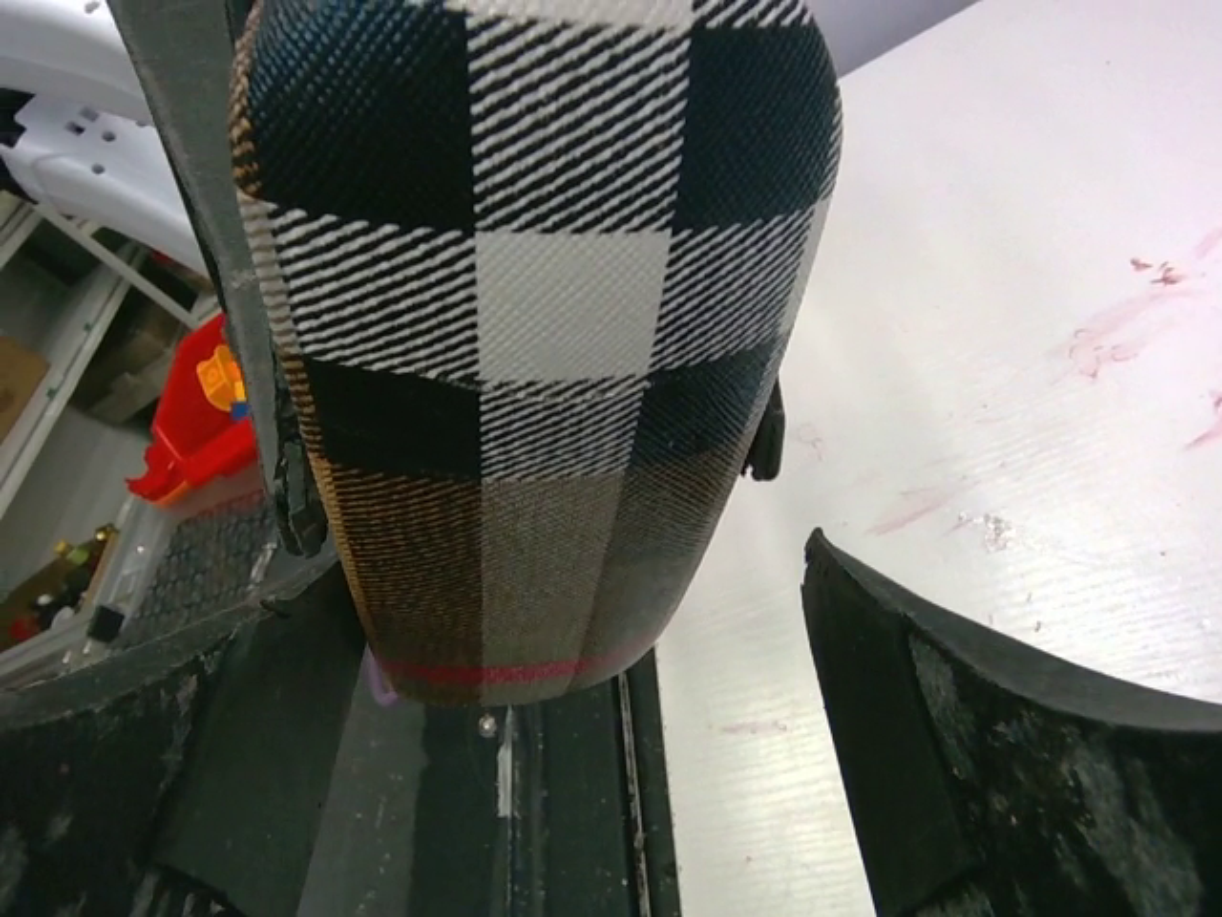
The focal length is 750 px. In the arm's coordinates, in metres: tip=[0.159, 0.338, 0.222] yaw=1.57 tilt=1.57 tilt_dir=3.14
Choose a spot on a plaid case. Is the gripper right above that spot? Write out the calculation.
Plaid case: pixel (545, 325)
Spot straight below the gripper: (859, 816)
Offset right in the image ≈ 0.039 m, ignoring height (the point only appears left of the landing spot because of the viewpoint)
Offset up in the image ≈ -0.026 m, ignoring height (the point only appears above the landing spot because of the viewpoint)
Image right, in the arm's axes = (cos(yaw), sin(yaw)) = (cos(1.57), sin(1.57)) = (0.001, 1.000)
Image up, in the arm's axes = (-sin(yaw), cos(yaw)) = (-1.000, 0.001)
Move = offset right × image right + offset up × image up = 0.039 × (0.001, 1.000) + (-0.026) × (-1.000, 0.001) = (0.026, 0.039) m
Goal = tip + move = (0.159, 0.338) + (0.026, 0.039) = (0.185, 0.377) m
Distance to move = √(0.026² + 0.039²) = 0.047 m
Lined up (within 0.02 m)? 0.047 ≥ 0.02, so no
